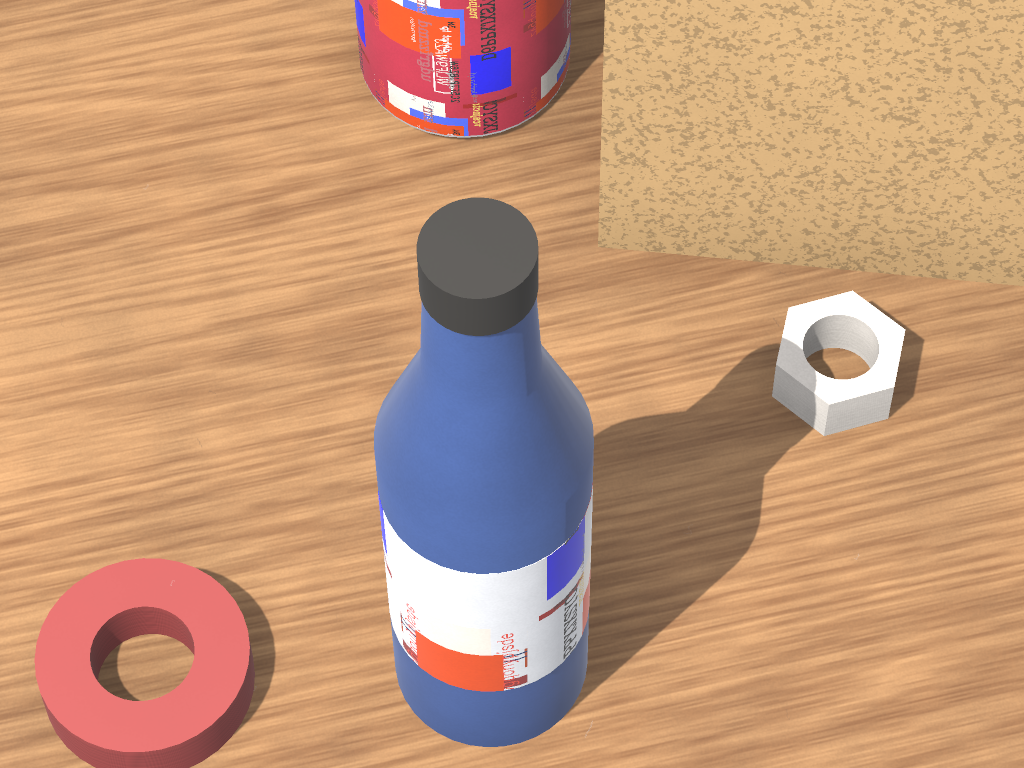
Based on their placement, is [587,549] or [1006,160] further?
[1006,160]

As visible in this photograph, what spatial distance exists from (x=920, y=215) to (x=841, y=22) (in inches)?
4.04

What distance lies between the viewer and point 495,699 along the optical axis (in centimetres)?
88.8

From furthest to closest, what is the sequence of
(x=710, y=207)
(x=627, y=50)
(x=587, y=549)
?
(x=710, y=207), (x=627, y=50), (x=587, y=549)

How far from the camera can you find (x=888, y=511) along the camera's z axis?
95.9cm

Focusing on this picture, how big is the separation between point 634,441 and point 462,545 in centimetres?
17.7

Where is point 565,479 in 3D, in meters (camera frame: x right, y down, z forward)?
(0.014, 0.026, 0.801)

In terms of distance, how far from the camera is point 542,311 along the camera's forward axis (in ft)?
3.278

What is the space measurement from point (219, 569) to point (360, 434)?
0.216 ft

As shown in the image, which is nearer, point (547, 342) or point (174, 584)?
point (174, 584)

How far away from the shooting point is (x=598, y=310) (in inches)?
39.33

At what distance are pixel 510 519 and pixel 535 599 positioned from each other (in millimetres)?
49

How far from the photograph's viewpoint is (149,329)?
997 mm

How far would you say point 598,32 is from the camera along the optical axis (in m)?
1.059

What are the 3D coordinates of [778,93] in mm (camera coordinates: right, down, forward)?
(83, -90, 927)

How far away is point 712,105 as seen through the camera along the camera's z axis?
36.87 inches

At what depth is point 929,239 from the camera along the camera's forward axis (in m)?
0.986
